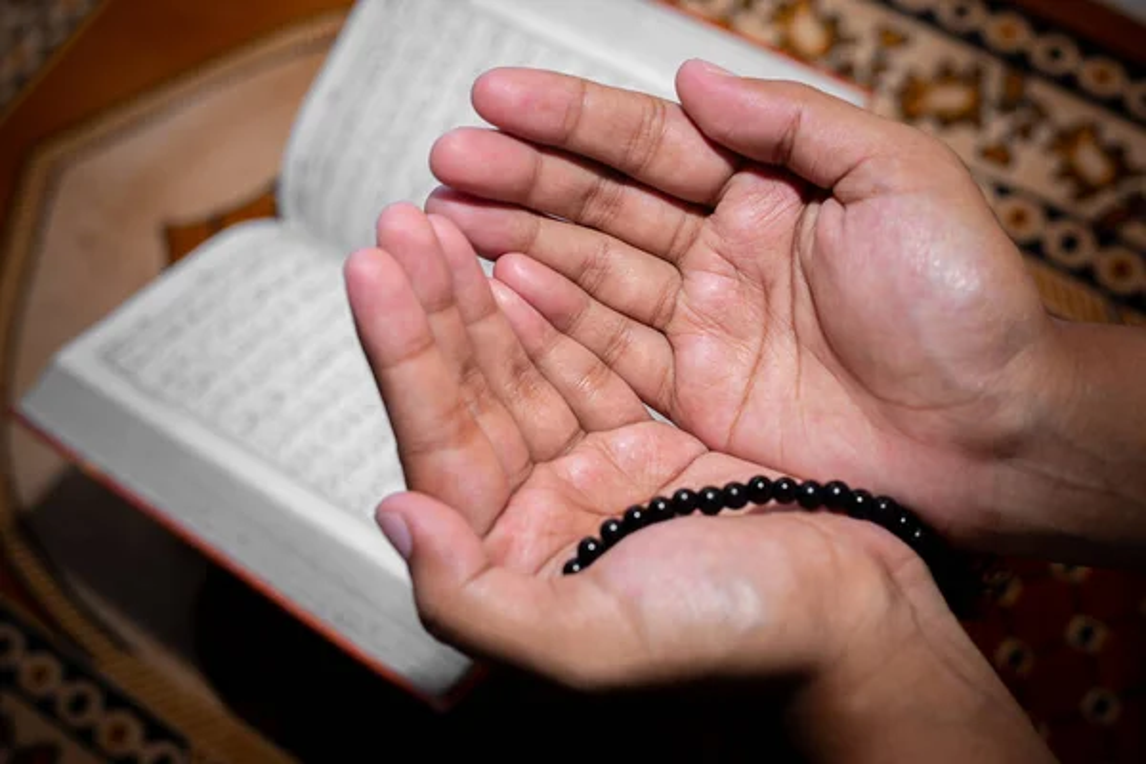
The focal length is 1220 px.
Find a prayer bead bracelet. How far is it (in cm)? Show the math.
Location: (810, 499)
Edge pixels: (604, 522), (982, 560)
Apparent size = sqrt((982 - 604)^2 + (560 - 522)^2) = 380 px
Physical size ≈ 10.0 cm
Depth = focal length * physical size / apparent size = 1220 * 10.0 / 380 = 32.1 cm
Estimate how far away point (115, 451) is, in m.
0.416
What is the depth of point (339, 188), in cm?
47.1
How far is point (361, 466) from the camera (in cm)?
41.3
